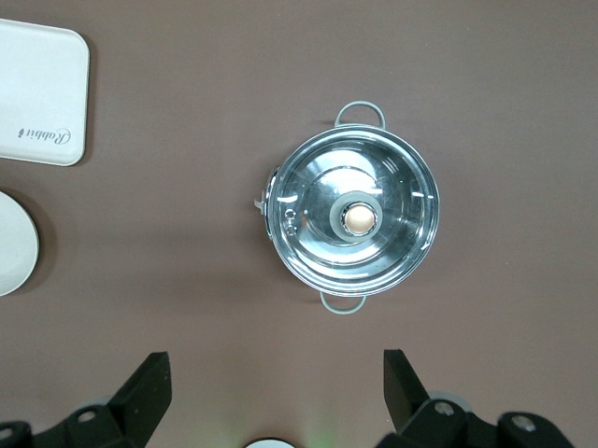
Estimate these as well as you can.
Input: Tell me the distance from the viewpoint to the pot located at (354, 219).
Output: The z-distance from the camera to the pot located at (354, 219) is 45.6 centimetres.
Input: Where along the depth axis is the spot at (477, 177), counting from the camera?
Output: The spot at (477, 177) sits 62.7 centimetres from the camera.
Input: Find the real distance, not the image one, between the spot at (375, 329) and the pot located at (354, 219).
Output: distance from the spot at (375, 329) to the pot located at (354, 219) is roughly 30.0 centimetres
Input: Say the depth of the spot at (478, 145).
Output: The camera sees the spot at (478, 145) at a depth of 61.9 centimetres.
Input: Report the depth value at the spot at (543, 330).
Output: Judging by eye, the spot at (543, 330) is 67.1 centimetres from the camera.
Input: At what distance from the camera does the spot at (247, 263) appear?
Output: The estimated depth of the spot at (247, 263) from the camera is 64.8 centimetres.
Input: Report the depth value at the spot at (498, 75).
Output: In this image, the depth of the spot at (498, 75) is roughly 60.2 centimetres.
